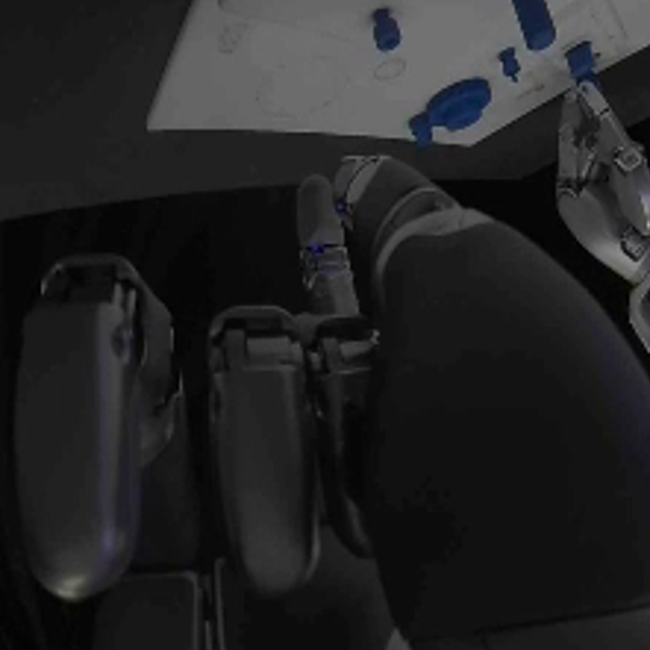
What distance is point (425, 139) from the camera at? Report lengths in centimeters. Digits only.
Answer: 33.7
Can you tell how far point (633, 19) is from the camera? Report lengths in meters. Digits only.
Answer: 0.211
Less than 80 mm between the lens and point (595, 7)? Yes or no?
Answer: No.
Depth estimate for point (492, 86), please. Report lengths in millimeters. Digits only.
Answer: 302
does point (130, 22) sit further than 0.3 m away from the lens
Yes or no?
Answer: No.
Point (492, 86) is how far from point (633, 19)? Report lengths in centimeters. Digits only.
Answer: 13.5
